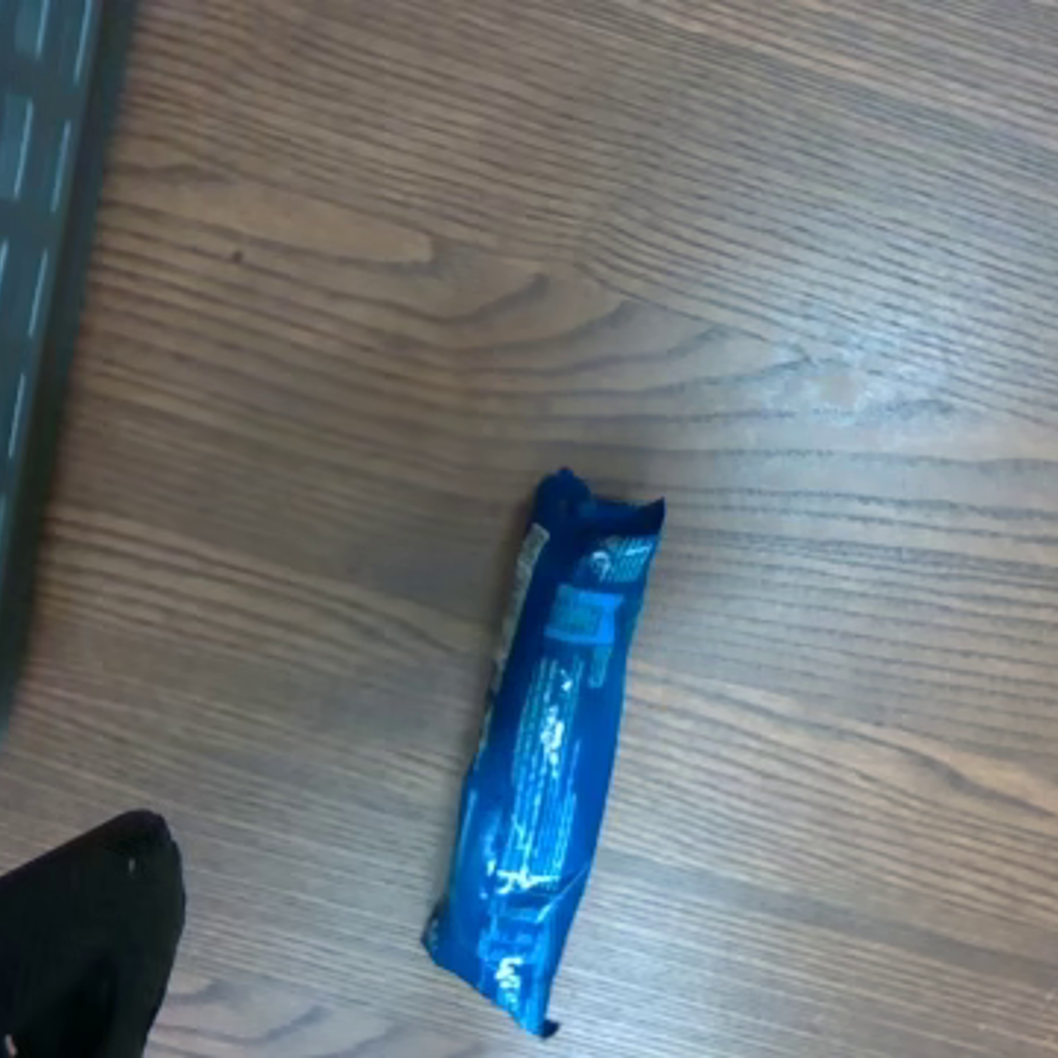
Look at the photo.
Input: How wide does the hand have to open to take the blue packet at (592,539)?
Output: For the blue packet at (592,539), the width is 4.4 cm.
